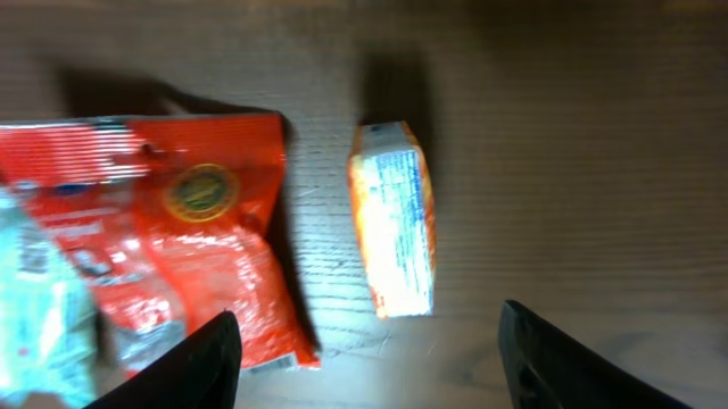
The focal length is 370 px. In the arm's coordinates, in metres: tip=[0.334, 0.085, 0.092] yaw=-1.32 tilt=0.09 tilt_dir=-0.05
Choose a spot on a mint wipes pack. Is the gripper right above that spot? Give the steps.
Mint wipes pack: at (47, 302)
Where the gripper would land: (357, 247)
Error right in the picture ≈ -0.157 m
Error up in the picture ≈ -0.046 m
Picture right, in the arm's axes = (cos(yaw), sin(yaw)) = (cos(-1.32), sin(-1.32)) = (0.248, -0.969)
Picture up, in the arm's axes = (-sin(yaw), cos(yaw)) = (0.969, 0.248)
Move = error right × picture right + error up × picture up = -0.157 × (0.248, -0.969) + (-0.046) × (0.969, 0.248) = (-0.084, 0.141) m
Target = tip + move = (0.334, 0.085) + (-0.084, 0.141) = (0.250, 0.226) m
Length of the move = √((-0.084)² + 0.141²) = 0.164 m
Lined up (within 0.02 m)? 0.164 ≥ 0.02, so no
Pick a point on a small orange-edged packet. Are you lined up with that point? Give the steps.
Small orange-edged packet: at (390, 189)
Where the gripper would land: (357, 247)
Error right in the picture ≈ 0.012 m
Error up in the picture ≈ 0.025 m
Picture right, in the arm's axes = (cos(yaw), sin(yaw)) = (cos(-1.32), sin(-1.32)) = (0.248, -0.969)
Picture up, in the arm's axes = (-sin(yaw), cos(yaw)) = (0.969, 0.248)
Move = error right × picture right + error up × picture up = 0.012 × (0.248, -0.969) + 0.025 × (0.969, 0.248) = (0.027, -0.005) m
Target = tip + move = (0.334, 0.085) + (0.027, -0.005) = (0.361, 0.080) m
Length of the move = √(0.027² + (-0.005)²) = 0.027 m
Lined up (within 0.02 m)? 0.027 ≥ 0.02, so no
